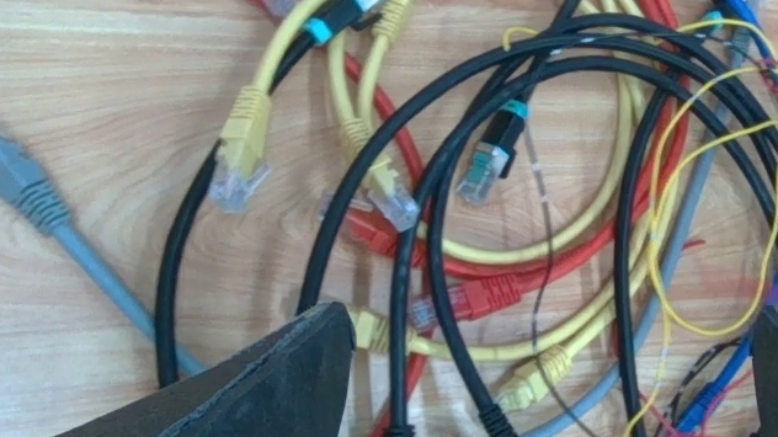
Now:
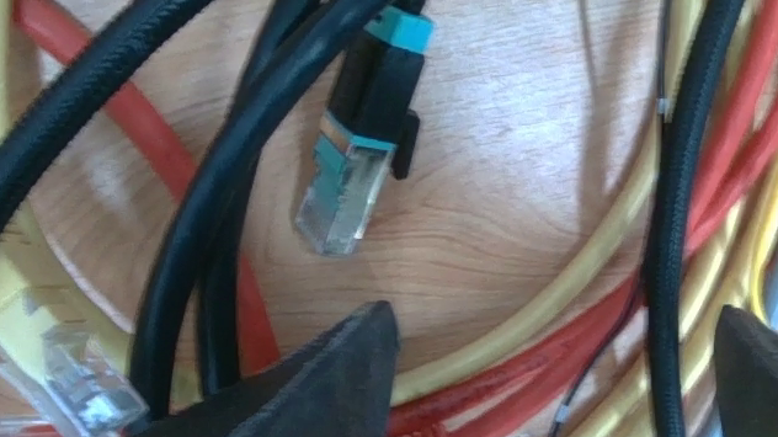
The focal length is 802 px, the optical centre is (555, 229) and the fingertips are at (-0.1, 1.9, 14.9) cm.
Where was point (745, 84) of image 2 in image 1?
[646, 171]
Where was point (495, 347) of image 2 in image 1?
[539, 253]
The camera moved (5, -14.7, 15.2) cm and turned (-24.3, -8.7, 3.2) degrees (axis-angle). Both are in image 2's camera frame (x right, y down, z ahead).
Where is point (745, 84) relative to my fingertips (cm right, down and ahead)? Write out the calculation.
Same point in image 1: (646, 171)
Lens distortion: small
Corrected for the turn = (646, 171) rotated by (24.3, 8.7, -3.2) degrees = (781, -224)
Disparity in y = -224 − 84 = -308 px
Pixels from centre = -224 − 229 = -453 px
Depth = (focal length × move down − pixels from centre × move ahead) / disparity = (802 × (-14.7) − (-453) × 15.2) / (-308) = (-11789.4 − (-6885.6)) / (-308) = -4903.8 / (-308) = 15.9 cm
Right of the camera = (x − centre x) × depth / focal length = (745 − 555) × 15.9 / 802 = 3.8 cm
Down from the camera = (y − centre y) × depth / focal length = (84 − 229) × 15.9 / 802 = -2.9 cm
From the fingertips = (right, down, depth) − fingertips = (3.8, -2.9, 15.9) − (-0.1, 1.9, 14.9) = (3.9, -4.8, 1.0) cm
Is that point where the fingertips would close? no
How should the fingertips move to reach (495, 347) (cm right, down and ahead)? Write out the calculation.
Same point in image 1: (539, 253)
Lens distortion: small
Corrected for the turn = (539, 253) rotated by (24.3, 8.7, -3.2) degrees = (658, -109)
Disparity in y = -109 − 347 = -456 px
Pixels from centre = -109 − 229 = -338 px
Depth = (focal length × move down − pixels from centre × move ahead) / disparity = (802 × (-14.7) − (-338) × 15.2) / (-456) = (-11789.4 − (-5137.6)) / (-456) = -6651.8 / (-456) = 14.6 cm
Right of the camera = (x − centre x) × depth / focal length = (495 − 555) × 14.6 / 802 = -1.1 cm
Down from the camera = (y − centre y) × depth / focal length = (347 − 229) × 14.6 / 802 = 2.1 cm
From the fingertips = (right, down, depth) − fingertips = (-1.1, 2.1, 14.6) − (-0.1, 1.9, 14.9) = (-1.0, 0.2, -0.3) cm
Is that point where the fingertips would close? yes
